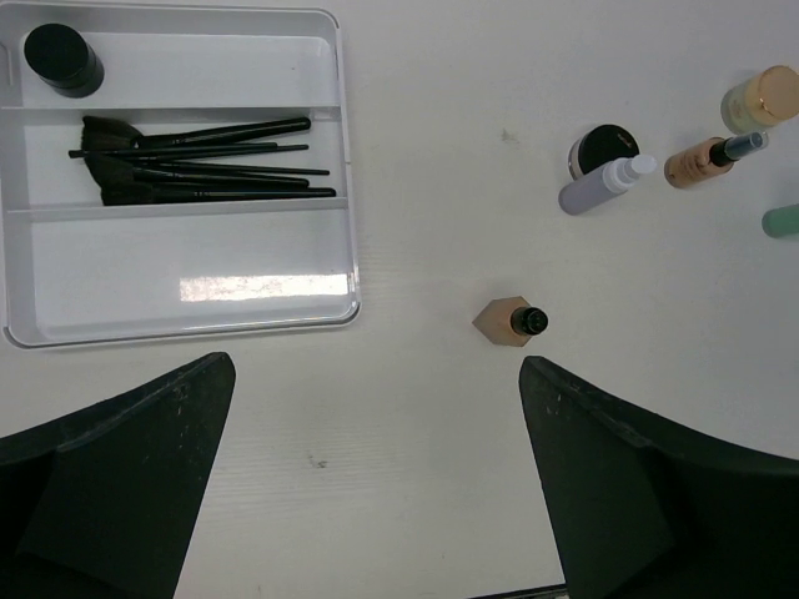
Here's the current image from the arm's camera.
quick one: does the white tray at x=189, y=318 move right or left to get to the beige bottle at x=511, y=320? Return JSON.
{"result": "right"}
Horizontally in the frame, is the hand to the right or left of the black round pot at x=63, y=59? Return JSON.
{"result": "right"}
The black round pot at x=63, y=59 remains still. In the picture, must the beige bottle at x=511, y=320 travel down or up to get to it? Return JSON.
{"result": "up"}
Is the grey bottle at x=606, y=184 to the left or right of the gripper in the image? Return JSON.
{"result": "right"}
